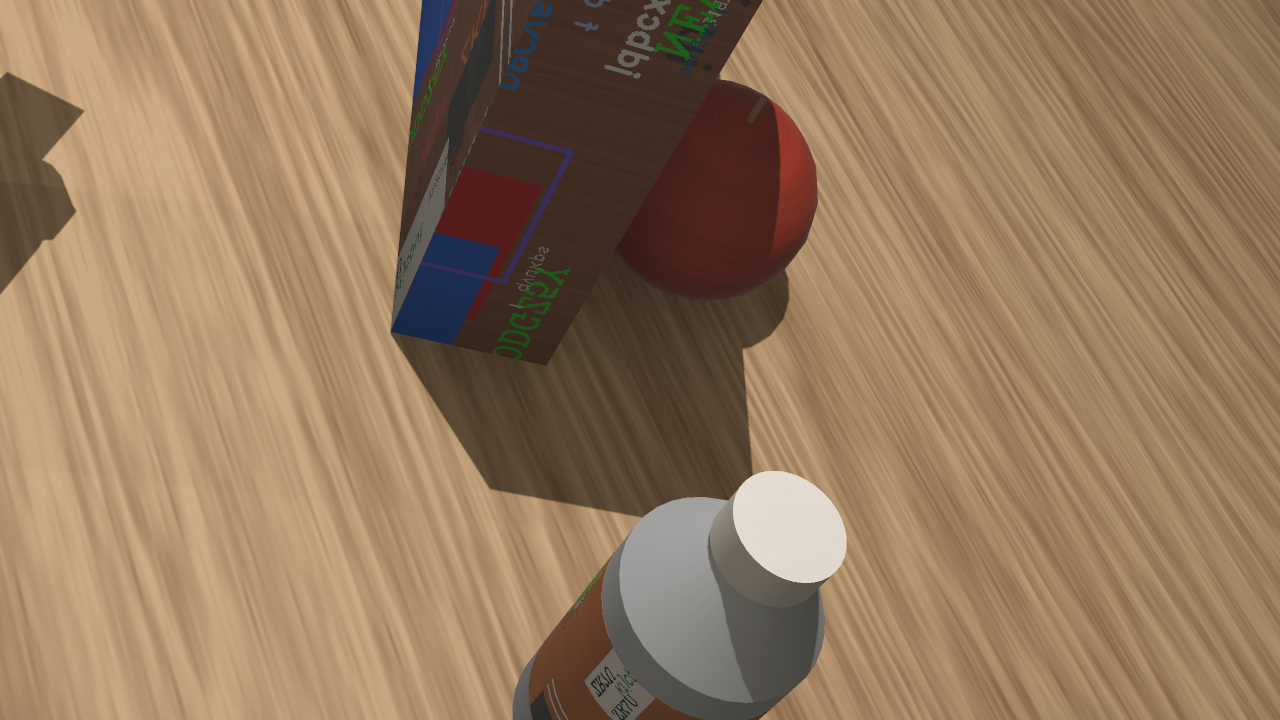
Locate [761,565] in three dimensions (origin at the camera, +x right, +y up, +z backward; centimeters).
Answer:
(2.8, -4.7, -34.2)

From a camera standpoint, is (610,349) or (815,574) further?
(610,349)

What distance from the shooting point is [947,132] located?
0.679m

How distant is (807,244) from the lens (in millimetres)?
599

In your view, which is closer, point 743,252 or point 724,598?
point 724,598

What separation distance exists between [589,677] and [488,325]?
14.6 cm

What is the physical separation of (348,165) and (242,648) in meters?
0.189

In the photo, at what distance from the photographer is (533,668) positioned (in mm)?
424

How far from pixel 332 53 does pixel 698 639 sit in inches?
11.80

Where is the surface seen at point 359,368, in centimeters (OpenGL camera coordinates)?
(-9.1, -0.3, -48.1)

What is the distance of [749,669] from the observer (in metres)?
0.360

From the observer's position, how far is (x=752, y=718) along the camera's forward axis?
378 millimetres

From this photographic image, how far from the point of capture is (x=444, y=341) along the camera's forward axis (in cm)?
49.8

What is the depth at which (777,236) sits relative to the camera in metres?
0.511

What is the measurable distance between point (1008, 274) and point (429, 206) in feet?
0.914

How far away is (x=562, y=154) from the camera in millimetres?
428

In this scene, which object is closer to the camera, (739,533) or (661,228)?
(739,533)
